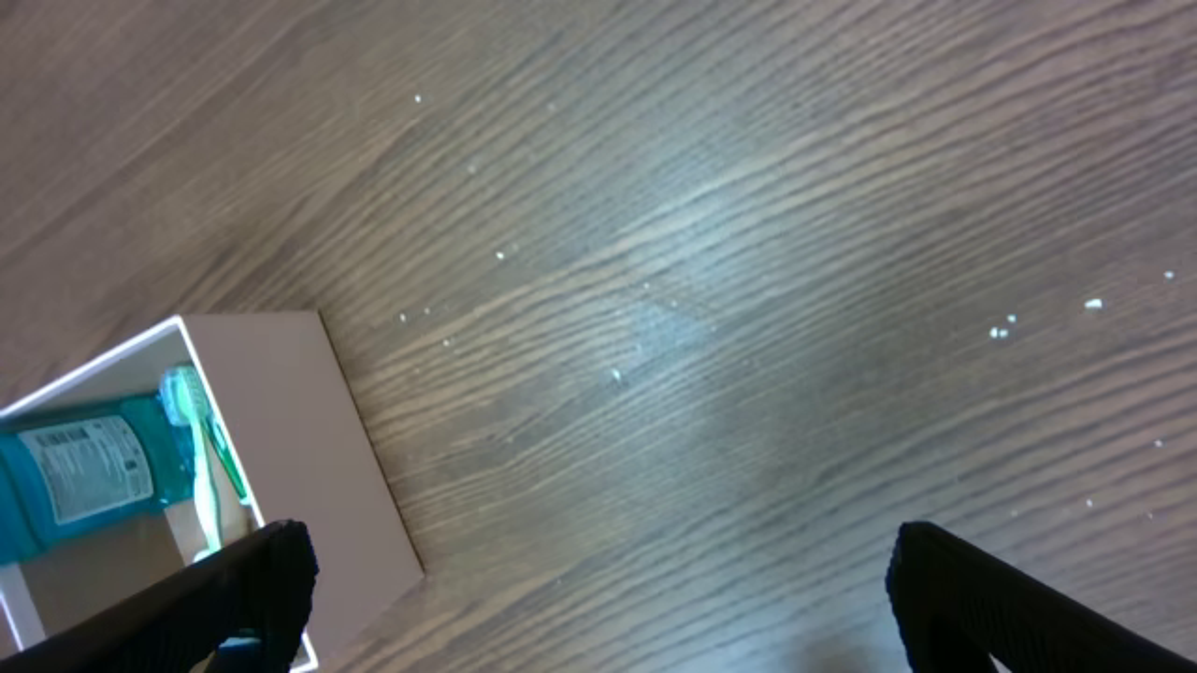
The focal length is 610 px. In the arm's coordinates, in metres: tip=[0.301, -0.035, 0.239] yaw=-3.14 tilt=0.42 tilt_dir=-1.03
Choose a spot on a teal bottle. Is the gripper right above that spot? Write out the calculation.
Teal bottle: at (94, 460)
Where the gripper would land: (696, 367)
Offset right in the image: about -0.347 m
Offset up in the image: about -0.060 m
Image right, in the arm's axes = (cos(yaw), sin(yaw)) = (cos(-3.14), sin(-3.14)) = (-1.000, -0.002)
Image up, in the arm's axes = (-sin(yaw), cos(yaw)) = (0.002, -1.000)
Move = offset right * image right + offset up * image up = -0.347 * (-1.000, -0.002) + (-0.060) * (0.002, -1.000) = (0.347, 0.061) m
Target = tip + move = (0.301, -0.035) + (0.347, 0.061) = (0.648, 0.026) m
Length of the move = sqrt(0.347^2 + 0.061^2) = 0.352 m
Lined up (within 0.02 m)? 0.352 >= 0.02, so no
